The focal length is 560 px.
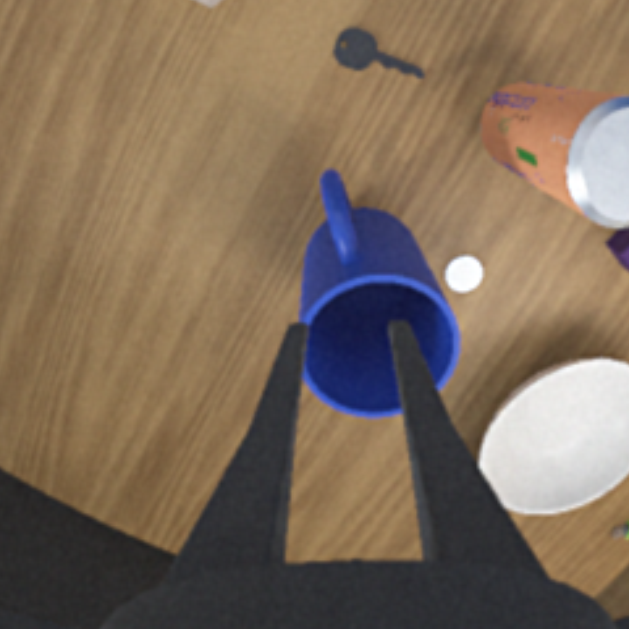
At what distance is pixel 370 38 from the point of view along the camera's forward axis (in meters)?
0.283

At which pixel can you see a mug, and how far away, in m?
[365, 310], 0.354 m

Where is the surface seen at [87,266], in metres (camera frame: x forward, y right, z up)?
(0.349, -0.149, 0.027)

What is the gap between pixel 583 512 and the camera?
44.5cm

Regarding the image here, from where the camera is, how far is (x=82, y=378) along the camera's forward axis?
38.7 cm

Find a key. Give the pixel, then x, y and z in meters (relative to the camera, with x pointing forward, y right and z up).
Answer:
[368,53], at (0.287, 0.029, 0.145)

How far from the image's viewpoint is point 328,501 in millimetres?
430

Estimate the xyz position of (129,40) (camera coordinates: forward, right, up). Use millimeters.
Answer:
(288, -112, 155)

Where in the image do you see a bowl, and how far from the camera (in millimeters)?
(570, 436), 401 millimeters

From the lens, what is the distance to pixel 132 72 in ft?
0.971

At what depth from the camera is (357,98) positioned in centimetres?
30.1

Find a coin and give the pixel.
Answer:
(462, 273)

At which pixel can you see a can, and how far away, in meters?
[585,148], 0.182 meters

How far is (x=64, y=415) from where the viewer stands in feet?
1.322

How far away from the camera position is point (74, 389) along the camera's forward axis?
0.392m
